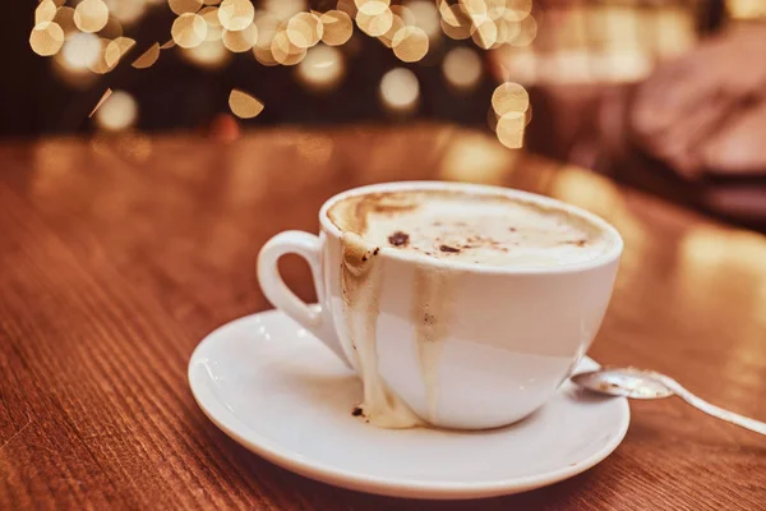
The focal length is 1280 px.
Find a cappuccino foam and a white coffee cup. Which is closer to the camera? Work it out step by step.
Cappuccino foam: at (471, 229), depth ≈ 45.6 cm
White coffee cup: at (483, 322), depth ≈ 40.4 cm
Depths: 40.4 < 45.6
Closer: white coffee cup
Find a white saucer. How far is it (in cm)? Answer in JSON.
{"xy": [365, 456], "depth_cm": 39.8}
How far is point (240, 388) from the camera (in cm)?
43.8
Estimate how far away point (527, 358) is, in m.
0.413
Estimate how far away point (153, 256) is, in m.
0.603
